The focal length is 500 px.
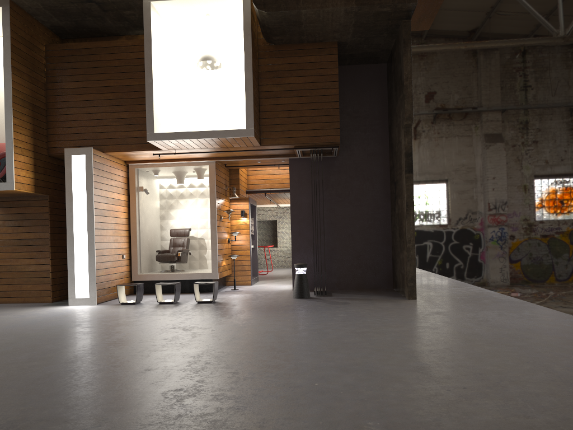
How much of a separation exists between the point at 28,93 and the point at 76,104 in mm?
893

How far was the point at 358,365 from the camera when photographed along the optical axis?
4.51 metres

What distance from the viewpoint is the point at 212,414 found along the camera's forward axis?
3344mm

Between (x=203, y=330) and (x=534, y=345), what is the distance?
3918mm

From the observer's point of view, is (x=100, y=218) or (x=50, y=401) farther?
(x=100, y=218)

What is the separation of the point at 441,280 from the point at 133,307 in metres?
7.92

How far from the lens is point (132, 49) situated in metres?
10.1

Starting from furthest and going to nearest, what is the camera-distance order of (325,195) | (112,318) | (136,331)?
(325,195)
(112,318)
(136,331)

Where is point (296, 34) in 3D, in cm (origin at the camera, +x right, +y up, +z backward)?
(19, 391, -947)

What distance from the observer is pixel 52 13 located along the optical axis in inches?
384

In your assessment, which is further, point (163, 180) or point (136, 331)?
point (163, 180)

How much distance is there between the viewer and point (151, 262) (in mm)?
12326

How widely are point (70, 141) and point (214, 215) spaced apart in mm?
3353

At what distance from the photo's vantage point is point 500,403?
340 centimetres

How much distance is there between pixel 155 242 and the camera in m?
12.7

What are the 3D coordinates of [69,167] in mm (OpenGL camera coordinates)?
(-4255, 1425, -9726)

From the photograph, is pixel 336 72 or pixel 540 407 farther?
pixel 336 72

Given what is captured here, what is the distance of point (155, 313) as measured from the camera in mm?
8239

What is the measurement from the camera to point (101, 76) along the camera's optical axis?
33.4 feet

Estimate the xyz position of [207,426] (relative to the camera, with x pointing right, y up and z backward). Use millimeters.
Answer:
(-495, -1179, -3123)

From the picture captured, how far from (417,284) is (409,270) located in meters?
3.17

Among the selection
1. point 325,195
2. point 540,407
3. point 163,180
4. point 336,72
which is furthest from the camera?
point 163,180

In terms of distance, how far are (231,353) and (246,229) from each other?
800cm
